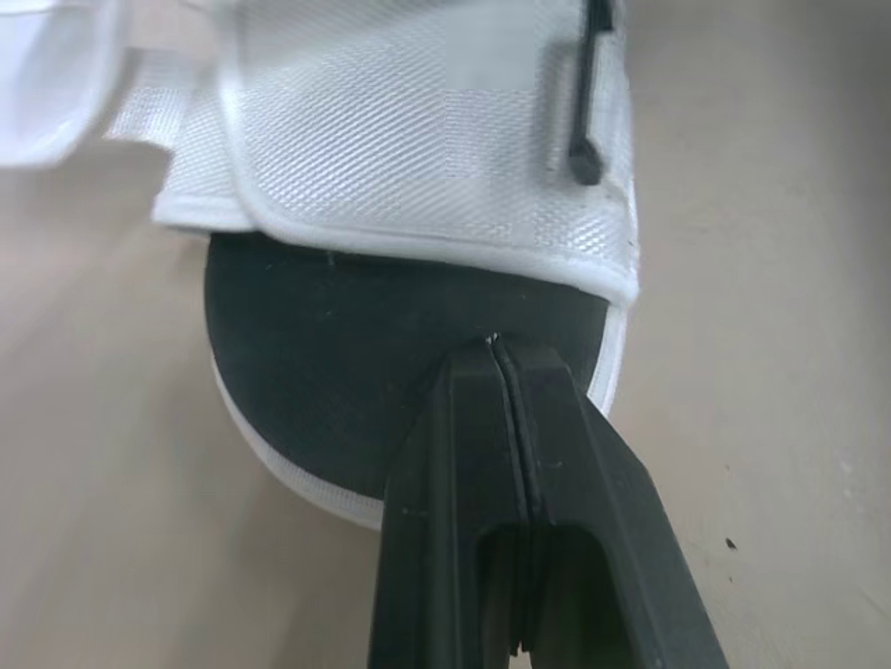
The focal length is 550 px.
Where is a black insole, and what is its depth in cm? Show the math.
Location: (329, 342)
Edges: (373, 497), (411, 260)
Apparent span = sqrt((411 - 373)**2 + (497 - 260)**2) = 240 px
Physical span ~ 4.2 cm
Depth = focal length * physical span / apparent span = 550 * 4.2 / 240 = 9.6 cm
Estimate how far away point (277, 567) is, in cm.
10.2
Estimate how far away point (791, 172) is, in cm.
14.6
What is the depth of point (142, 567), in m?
0.111
